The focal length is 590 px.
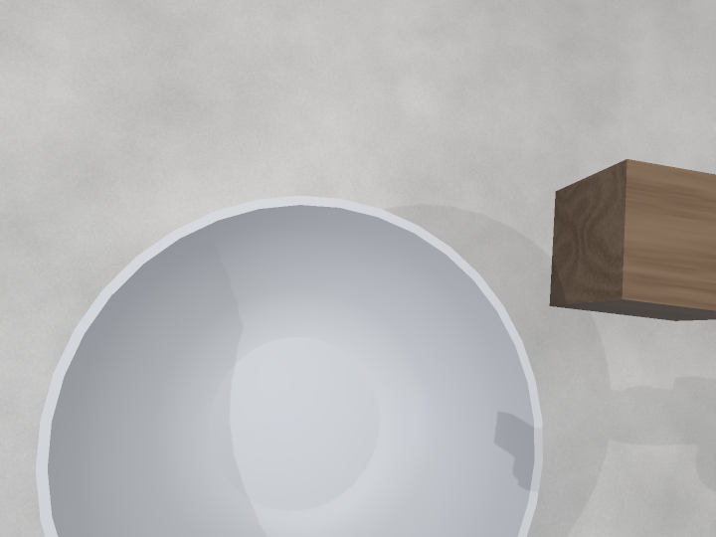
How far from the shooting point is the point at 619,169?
8.47 inches

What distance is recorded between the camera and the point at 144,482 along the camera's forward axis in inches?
7.72

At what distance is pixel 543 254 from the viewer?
254 millimetres

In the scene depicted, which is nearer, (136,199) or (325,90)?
(136,199)

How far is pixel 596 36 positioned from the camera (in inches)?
10.70

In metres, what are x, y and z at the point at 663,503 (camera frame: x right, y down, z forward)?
(0.132, 0.101, 0.252)

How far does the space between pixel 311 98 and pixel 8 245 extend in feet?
0.416

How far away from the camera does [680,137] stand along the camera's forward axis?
0.275 m

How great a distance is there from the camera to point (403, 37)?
0.252 m

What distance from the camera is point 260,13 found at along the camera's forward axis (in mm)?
240

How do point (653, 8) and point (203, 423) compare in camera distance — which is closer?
point (203, 423)

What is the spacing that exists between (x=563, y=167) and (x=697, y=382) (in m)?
0.113

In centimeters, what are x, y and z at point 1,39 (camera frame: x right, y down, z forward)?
(-13.3, -8.6, 21.9)

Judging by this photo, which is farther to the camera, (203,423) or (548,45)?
(548,45)

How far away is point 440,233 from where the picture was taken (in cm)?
24.5

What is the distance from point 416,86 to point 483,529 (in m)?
0.175

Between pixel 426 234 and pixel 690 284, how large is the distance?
100mm
